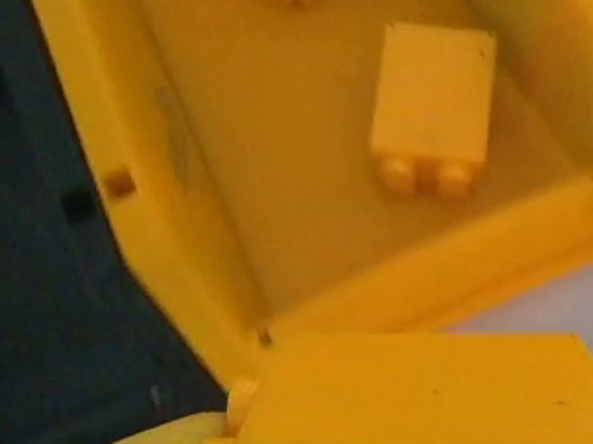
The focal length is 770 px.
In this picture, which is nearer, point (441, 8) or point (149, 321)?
point (149, 321)

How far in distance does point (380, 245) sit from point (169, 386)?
77mm

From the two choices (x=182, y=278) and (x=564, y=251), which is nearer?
(x=182, y=278)

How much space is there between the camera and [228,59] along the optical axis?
25.4cm

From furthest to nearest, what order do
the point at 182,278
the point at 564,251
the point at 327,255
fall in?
the point at 327,255
the point at 564,251
the point at 182,278

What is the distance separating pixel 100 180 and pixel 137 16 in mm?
93

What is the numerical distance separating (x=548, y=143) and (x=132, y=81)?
12.1cm

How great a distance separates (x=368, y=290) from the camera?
190 millimetres

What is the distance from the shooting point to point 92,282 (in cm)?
16.9

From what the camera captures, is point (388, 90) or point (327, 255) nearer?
point (388, 90)

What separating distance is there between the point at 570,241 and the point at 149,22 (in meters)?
0.155

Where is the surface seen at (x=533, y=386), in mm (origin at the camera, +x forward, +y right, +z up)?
(81, 25, -18)

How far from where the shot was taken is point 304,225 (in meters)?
0.239

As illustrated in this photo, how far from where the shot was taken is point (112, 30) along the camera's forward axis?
0.658 feet

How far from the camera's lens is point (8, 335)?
0.250m

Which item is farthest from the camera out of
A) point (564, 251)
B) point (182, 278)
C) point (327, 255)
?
point (327, 255)

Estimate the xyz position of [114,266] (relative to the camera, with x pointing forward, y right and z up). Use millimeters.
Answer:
(169, -37, -9)

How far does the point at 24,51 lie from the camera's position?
0.181 m

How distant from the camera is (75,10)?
0.180 meters

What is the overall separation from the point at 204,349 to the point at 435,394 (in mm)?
111

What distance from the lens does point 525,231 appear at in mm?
189

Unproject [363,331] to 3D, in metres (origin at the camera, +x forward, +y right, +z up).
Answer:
(0.195, 0.017, -0.027)

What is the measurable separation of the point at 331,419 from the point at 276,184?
0.561ft
